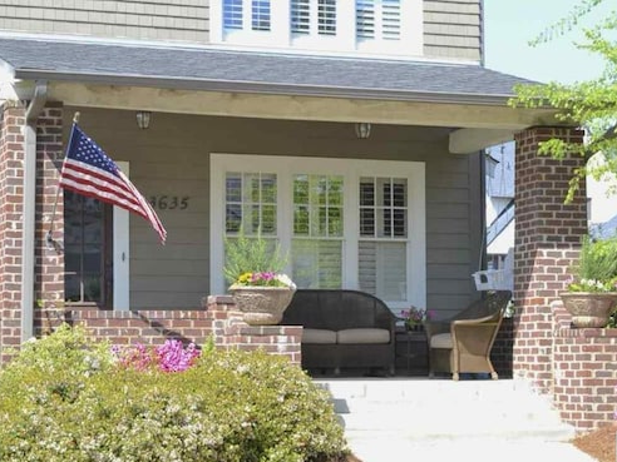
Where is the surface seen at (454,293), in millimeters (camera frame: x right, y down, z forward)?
(1617, 694, 13227)

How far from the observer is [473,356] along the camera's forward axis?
11351mm

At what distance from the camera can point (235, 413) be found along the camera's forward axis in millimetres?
7586

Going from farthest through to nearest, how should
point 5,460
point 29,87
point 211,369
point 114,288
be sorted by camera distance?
point 114,288 → point 29,87 → point 211,369 → point 5,460

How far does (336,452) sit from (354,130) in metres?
5.37

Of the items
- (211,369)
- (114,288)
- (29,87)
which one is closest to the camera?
(211,369)

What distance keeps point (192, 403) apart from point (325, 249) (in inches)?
220

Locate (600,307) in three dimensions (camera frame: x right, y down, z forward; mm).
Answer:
(2524, 662, 10360)

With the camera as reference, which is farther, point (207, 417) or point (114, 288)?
point (114, 288)

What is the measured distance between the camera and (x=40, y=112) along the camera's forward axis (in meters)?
9.80

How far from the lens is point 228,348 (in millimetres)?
9939

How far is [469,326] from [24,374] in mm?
4691

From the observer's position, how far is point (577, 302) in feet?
34.0

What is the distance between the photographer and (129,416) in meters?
7.23

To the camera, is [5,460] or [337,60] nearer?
[5,460]

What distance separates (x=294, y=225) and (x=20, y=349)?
396cm

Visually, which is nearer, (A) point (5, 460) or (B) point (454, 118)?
(A) point (5, 460)

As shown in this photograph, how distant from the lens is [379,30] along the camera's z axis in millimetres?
13289

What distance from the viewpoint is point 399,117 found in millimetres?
10735

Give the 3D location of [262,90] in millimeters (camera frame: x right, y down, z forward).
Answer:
(-384, -1178, 10012)

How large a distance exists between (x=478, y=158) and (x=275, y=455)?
6512 mm

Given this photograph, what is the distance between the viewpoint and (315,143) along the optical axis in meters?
12.8

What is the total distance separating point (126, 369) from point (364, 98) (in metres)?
3.39
